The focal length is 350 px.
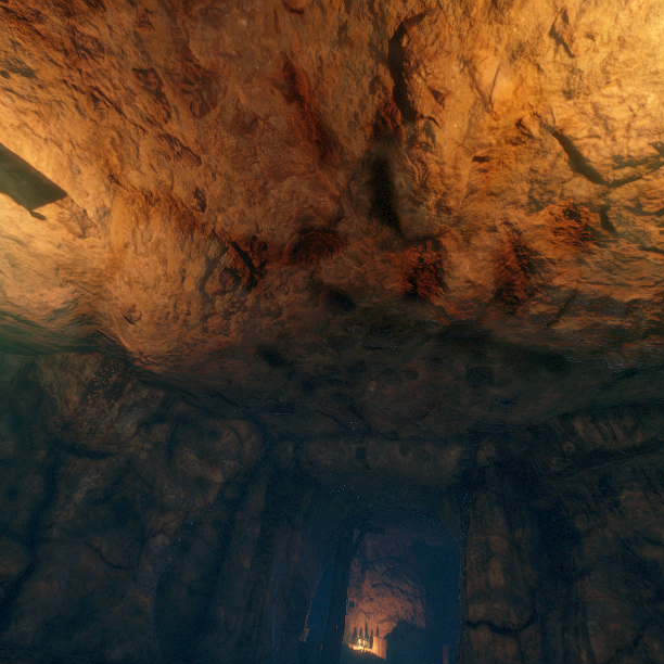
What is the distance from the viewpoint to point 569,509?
731 cm

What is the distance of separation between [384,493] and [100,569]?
7386mm

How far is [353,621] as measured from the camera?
15.4 m

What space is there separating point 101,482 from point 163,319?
4927 mm

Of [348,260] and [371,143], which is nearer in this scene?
[371,143]

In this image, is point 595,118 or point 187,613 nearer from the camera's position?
point 595,118

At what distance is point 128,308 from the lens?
6.00 meters

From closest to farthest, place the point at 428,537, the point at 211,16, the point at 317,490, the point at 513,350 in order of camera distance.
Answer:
the point at 211,16 → the point at 513,350 → the point at 317,490 → the point at 428,537

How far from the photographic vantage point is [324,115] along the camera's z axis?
358 cm

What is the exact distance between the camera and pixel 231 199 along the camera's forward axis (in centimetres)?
448

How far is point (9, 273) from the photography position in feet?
19.0

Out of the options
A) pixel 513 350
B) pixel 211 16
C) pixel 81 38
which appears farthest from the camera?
pixel 513 350

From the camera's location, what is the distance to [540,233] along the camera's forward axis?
12.9 feet

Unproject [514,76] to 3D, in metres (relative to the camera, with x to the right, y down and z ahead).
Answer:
(1.54, -2.15, 2.91)

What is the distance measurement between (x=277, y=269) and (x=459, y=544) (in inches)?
393

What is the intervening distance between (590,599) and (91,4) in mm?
10795

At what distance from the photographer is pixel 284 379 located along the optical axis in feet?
23.9

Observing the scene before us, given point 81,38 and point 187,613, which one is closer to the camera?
point 81,38

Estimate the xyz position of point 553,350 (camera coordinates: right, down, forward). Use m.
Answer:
(3.44, 0.29, 5.41)

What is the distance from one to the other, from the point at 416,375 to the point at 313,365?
207 cm

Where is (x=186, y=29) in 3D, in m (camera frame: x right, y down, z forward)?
(-1.41, -2.92, 3.32)

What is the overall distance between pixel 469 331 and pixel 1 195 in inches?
280

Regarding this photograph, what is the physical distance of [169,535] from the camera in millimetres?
8163
